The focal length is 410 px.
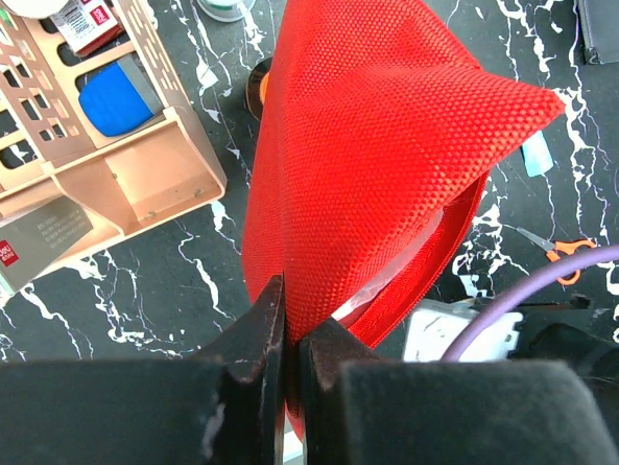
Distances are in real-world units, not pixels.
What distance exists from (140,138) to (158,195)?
0.048 meters

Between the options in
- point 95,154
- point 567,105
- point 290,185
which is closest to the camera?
point 290,185

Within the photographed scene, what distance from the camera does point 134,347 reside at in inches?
14.75

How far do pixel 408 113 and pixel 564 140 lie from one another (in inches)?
14.09

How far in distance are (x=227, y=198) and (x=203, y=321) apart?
0.119 meters

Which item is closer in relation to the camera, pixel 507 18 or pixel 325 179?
pixel 325 179

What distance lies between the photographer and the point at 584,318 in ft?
0.976

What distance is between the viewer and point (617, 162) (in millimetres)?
385

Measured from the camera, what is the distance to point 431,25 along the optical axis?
0.352ft

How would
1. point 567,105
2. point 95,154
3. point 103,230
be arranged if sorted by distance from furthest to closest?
point 567,105 > point 103,230 > point 95,154

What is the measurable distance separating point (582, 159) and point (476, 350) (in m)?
0.232

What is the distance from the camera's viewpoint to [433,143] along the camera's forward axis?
0.267 ft

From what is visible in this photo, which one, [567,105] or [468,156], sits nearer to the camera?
[468,156]

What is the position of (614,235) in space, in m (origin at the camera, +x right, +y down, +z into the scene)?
(0.302, 0.003, 0.410)

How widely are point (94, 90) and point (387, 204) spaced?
275 mm

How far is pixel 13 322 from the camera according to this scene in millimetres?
351

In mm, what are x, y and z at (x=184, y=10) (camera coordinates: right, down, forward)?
(-92, -163, 297)

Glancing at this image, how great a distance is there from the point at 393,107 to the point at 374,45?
0.105ft

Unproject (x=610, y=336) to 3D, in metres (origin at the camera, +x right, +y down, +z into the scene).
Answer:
(0.327, 0.114, 0.450)

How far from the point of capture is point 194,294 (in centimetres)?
36.7

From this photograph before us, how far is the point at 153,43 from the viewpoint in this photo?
10.98 inches

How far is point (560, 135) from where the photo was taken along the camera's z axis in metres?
0.369

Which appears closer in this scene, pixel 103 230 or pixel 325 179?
pixel 325 179
